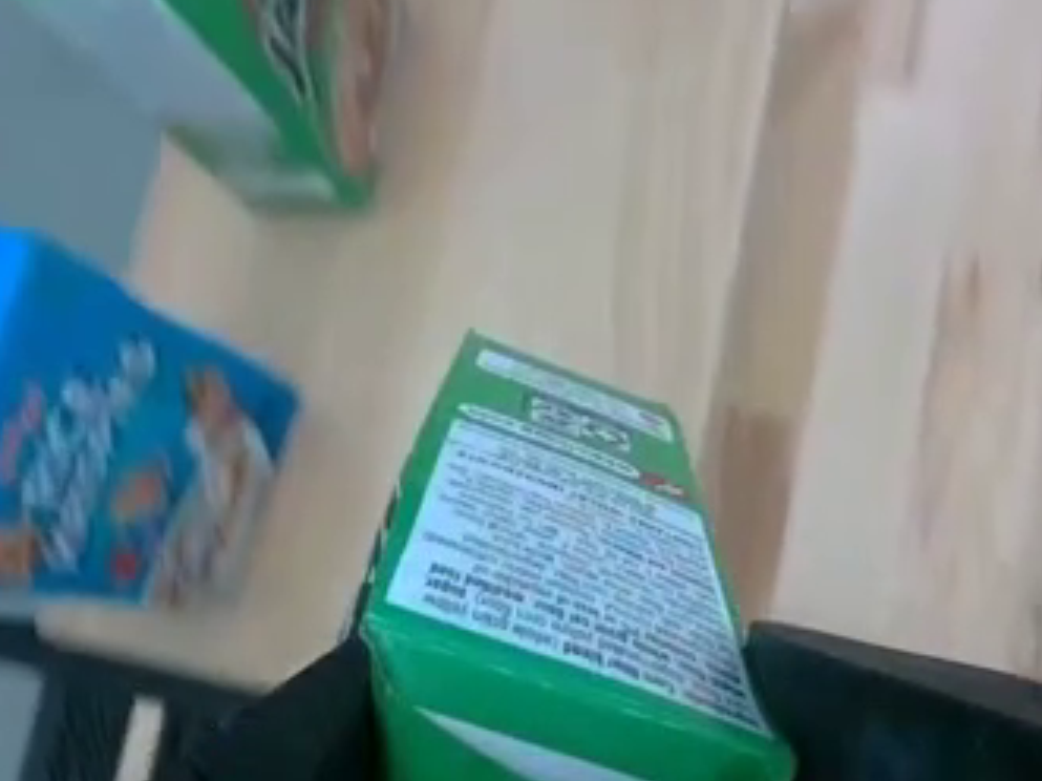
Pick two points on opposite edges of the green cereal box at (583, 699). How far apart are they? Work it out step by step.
Physical size ≈ 3.6 cm
Endpoints: (377, 695), (758, 703)
Size in the image = sqrt((758 - 377)^2 + (703 - 695)^2) = 381 px
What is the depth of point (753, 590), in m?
0.416
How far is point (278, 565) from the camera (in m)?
0.311
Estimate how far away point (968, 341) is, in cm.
40.9
